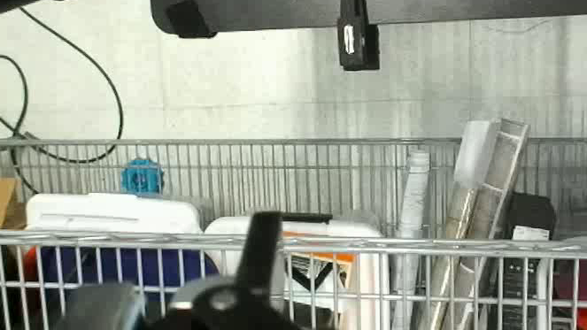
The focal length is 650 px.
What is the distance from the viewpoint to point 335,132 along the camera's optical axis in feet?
4.357

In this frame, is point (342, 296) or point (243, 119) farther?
point (243, 119)

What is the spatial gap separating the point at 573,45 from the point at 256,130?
0.648 meters

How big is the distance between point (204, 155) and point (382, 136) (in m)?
0.377

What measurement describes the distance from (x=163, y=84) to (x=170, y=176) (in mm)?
196

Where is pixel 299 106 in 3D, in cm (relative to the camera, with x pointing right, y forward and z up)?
(1.4, 133.8, 12.0)

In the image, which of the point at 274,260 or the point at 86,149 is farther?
the point at 86,149

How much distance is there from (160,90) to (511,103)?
72.4 centimetres

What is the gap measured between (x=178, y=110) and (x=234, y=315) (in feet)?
4.333

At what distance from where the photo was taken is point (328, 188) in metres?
1.332

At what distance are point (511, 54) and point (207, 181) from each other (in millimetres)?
671

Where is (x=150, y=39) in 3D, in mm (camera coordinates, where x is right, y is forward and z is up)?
(-294, 1388, 262)

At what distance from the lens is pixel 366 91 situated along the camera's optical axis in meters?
1.296

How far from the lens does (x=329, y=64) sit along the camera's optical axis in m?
1.304

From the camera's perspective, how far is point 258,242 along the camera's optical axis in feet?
0.478

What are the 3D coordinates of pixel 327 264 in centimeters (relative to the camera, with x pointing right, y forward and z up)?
(5.2, 97.8, -15.1)

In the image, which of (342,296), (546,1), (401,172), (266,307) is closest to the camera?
(266,307)

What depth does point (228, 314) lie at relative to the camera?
0.115 meters

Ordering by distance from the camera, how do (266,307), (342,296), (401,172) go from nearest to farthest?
(266,307)
(342,296)
(401,172)

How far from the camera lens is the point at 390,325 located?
1016 mm

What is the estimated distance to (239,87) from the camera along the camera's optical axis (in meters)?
1.362

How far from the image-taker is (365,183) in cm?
130.9

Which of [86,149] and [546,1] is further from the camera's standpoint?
[86,149]
